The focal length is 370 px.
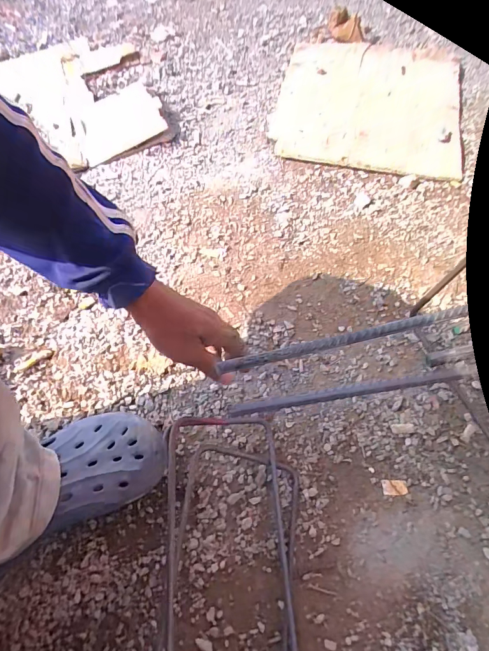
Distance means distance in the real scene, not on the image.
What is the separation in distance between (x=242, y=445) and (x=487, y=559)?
0.29 metres

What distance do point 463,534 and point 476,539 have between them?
1.4 cm

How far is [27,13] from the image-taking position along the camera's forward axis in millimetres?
864

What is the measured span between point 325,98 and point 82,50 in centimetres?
54.8

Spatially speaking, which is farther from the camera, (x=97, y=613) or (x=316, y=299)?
(x=316, y=299)

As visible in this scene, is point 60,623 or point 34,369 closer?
point 60,623

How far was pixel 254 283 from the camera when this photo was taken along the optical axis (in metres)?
0.57

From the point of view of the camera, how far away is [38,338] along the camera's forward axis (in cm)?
53.7

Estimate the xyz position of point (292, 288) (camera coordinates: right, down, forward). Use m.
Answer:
(0.073, -0.057, 0.567)

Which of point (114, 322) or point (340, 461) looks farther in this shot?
point (114, 322)

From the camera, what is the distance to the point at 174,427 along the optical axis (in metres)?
0.41

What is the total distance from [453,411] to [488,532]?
13.3cm

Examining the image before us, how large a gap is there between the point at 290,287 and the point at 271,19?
2.949ft

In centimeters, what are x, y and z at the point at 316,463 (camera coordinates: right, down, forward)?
(8.6, 16.4, 44.4)

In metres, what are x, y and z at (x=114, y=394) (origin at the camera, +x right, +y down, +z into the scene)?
(-0.172, 0.091, 0.492)

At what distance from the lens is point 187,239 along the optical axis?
622mm

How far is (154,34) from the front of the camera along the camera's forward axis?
0.89m

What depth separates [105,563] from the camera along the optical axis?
0.40 meters

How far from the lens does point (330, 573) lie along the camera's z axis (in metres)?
0.39

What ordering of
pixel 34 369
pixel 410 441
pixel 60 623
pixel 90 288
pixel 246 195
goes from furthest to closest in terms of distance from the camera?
pixel 246 195, pixel 34 369, pixel 410 441, pixel 60 623, pixel 90 288

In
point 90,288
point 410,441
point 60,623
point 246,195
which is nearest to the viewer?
point 90,288

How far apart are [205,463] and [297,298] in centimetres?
26.4

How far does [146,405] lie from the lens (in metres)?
0.48
